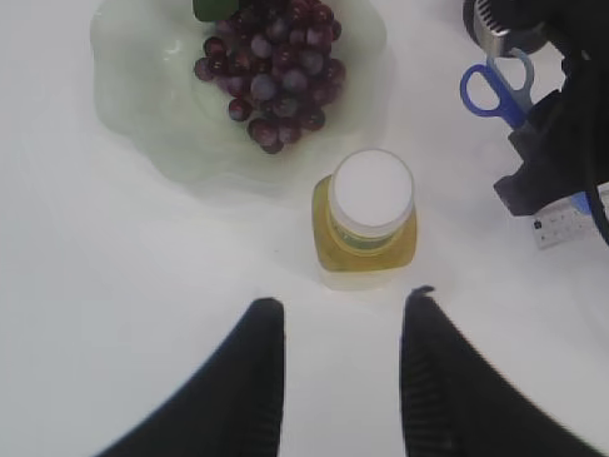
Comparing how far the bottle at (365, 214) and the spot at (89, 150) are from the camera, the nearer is the bottle at (365, 214).
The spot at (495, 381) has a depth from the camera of 3.5 inches.
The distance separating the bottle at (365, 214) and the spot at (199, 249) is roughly 9.5 inches.
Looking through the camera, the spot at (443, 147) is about 19.4 inches away.
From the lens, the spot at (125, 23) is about 18.6 inches away.
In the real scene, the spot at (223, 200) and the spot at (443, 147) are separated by 7.2 inches, point to point.
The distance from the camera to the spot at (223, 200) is 19.6 inches.
